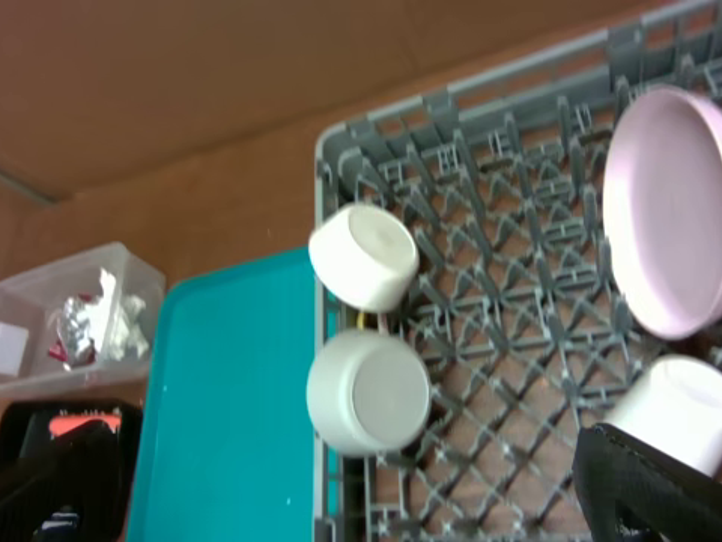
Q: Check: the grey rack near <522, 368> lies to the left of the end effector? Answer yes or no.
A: No
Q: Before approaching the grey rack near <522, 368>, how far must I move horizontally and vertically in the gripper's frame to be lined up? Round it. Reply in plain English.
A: To center the grey rack near <522, 368> on the tool axis, the gripper moves 0.17 m to the right and 0.21 m down.
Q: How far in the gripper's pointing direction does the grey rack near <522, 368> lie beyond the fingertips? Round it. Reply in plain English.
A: The along-axis distance from the fingertips to the grey rack near <522, 368> works out to 0.32 m.
